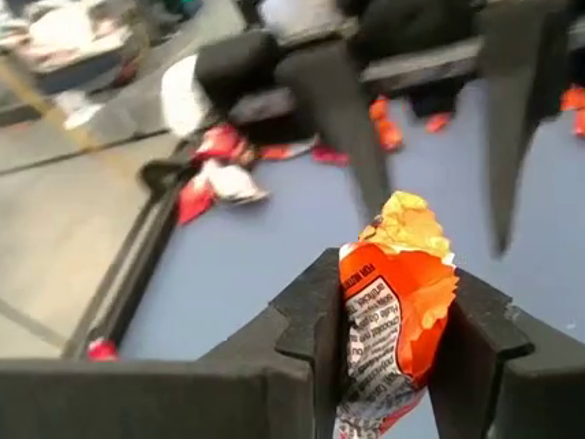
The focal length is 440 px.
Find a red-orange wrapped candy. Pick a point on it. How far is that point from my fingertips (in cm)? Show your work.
Where the fingertips would meet: pixel (380, 274), depth ≈ 11.0 cm
Red-orange wrapped candy: pixel (392, 294), depth ≈ 7.9 cm
Forward = object depth - fingertip depth = 7.9 - 11.0 = -3.1 cm
Right of the fingertips ≈ -0.1 cm
Down from the fingertips ≈ -0.2 cm
Straight-line distance = √(forward² + right² + down²) = √((-3.1)² + (-0.1)² + (-0.2)²) = 3.1 cm
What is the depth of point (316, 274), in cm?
8.7
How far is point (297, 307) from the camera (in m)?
0.07
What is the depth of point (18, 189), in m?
2.97
